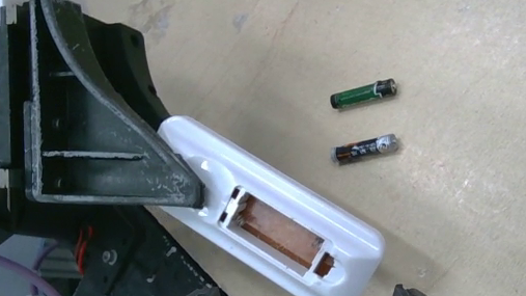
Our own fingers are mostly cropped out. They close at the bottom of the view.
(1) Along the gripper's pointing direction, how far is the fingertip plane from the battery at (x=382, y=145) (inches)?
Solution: Around 5.0 inches
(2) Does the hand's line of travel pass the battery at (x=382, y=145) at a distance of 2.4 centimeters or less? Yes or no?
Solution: No
